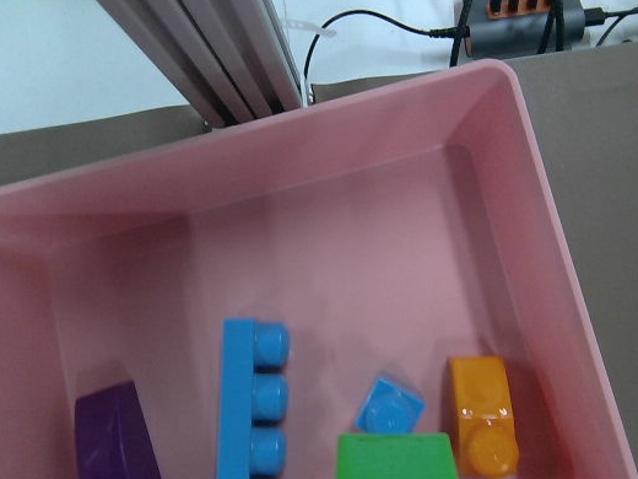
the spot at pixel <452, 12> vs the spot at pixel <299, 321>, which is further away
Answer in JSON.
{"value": "spot at pixel <452, 12>"}

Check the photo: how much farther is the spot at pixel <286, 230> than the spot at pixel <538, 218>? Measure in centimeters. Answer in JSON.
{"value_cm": 10.2}

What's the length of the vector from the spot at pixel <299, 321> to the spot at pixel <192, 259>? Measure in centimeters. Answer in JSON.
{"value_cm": 8.5}

